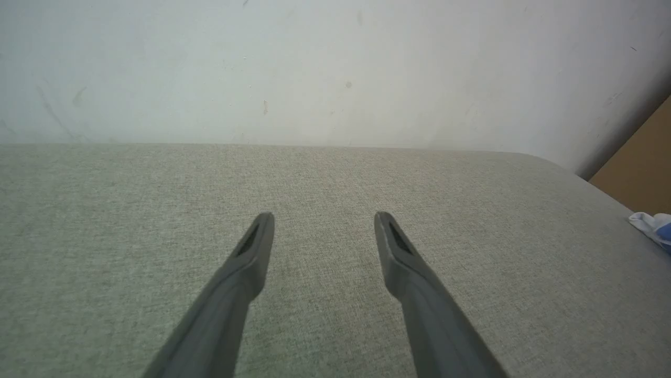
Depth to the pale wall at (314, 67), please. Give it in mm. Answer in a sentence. Relative to the camera, the pale wall at (314, 67) sits at a depth of 370 mm.
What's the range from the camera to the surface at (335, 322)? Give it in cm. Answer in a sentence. Seen from the camera, the surface at (335, 322) lies at a depth of 12.2 cm.
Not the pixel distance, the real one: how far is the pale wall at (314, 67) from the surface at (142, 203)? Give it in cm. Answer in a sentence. The distance separating the pale wall at (314, 67) and the surface at (142, 203) is roughly 29.0 cm.
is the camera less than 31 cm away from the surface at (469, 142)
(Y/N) N
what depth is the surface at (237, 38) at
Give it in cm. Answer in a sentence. From the lens, the surface at (237, 38) is about 31.7 cm away.
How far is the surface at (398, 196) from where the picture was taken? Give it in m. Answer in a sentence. The z-distance from the camera to the surface at (398, 196) is 0.209 m.
